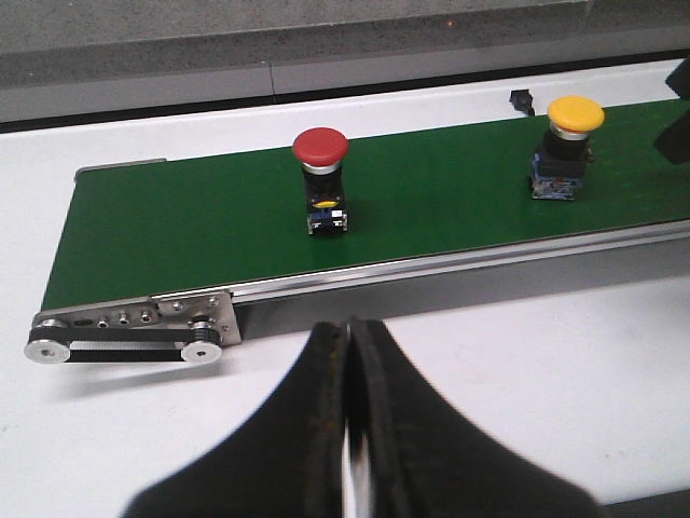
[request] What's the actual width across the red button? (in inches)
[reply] Roughly 1.4 inches.
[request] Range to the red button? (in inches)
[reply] Roughly 13.5 inches.
